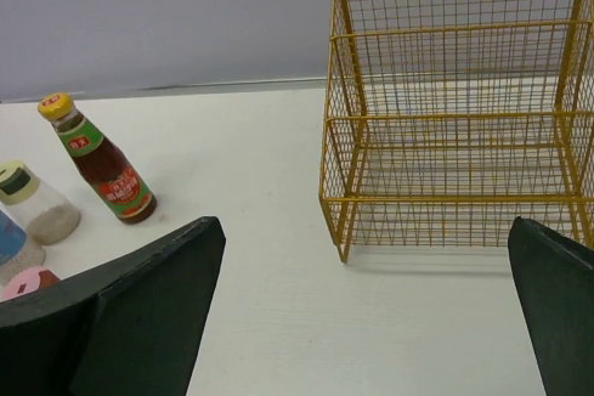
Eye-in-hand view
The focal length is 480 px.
Next: the basket or the yellow cap at (57, 103), which is closer to the camera? Answer: The yellow cap, it seems.
what length is the bottle at (103, 167) Answer: It's about 18.7 cm long.
Teleop here, how wide is the bottle at (103, 167) so I can set the jaws? Answer: Looks like 4.7 cm.
